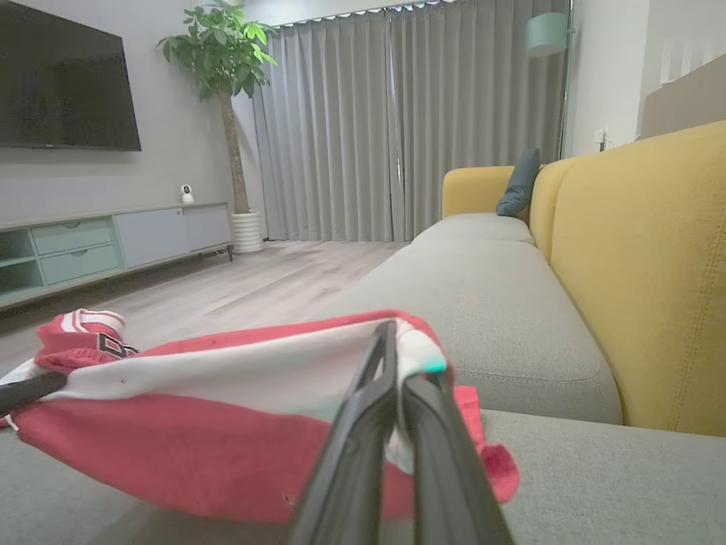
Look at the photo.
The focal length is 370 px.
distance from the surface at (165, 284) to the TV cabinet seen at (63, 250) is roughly 2 feet
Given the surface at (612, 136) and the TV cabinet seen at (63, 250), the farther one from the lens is the TV cabinet seen at (63, 250).
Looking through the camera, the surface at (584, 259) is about 3 feet away.
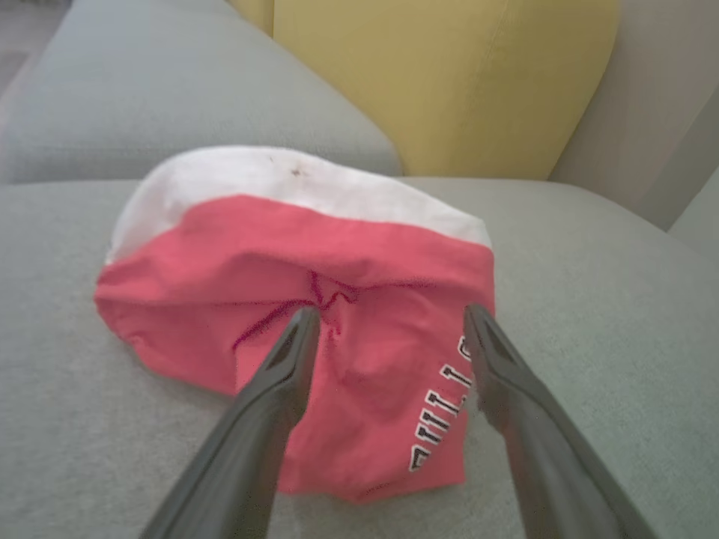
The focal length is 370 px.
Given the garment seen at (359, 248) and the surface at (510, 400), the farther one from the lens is the garment seen at (359, 248).
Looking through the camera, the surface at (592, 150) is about 2 feet away.
